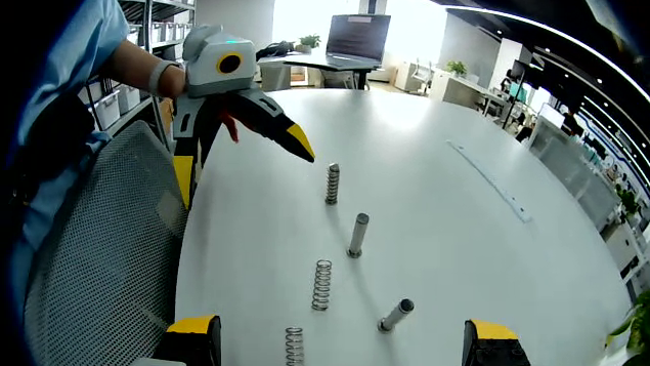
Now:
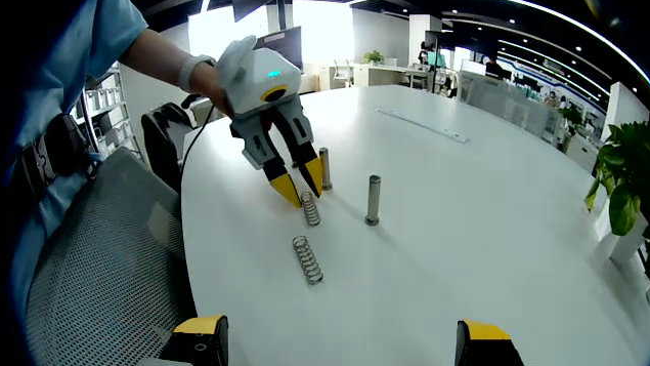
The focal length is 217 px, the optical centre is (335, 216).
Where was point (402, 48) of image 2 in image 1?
[487, 68]
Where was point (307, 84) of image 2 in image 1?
[384, 73]
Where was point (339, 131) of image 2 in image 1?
[398, 160]
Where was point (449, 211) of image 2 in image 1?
hidden
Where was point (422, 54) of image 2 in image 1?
[505, 82]
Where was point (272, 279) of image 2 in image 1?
[252, 354]
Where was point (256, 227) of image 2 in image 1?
[256, 277]
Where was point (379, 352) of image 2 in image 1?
out of view
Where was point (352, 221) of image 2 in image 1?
[364, 317]
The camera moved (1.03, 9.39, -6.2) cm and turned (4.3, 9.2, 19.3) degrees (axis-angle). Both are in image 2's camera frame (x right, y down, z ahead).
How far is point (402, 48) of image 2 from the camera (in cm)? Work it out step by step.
Same point in image 1: (487, 68)
Lens distortion: too large to triangulate
Estimated depth ≈ 362.2 cm
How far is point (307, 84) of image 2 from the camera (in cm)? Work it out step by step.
Same point in image 1: (384, 73)
Lens distortion: too large to triangulate
Estimated depth ≈ 368.8 cm
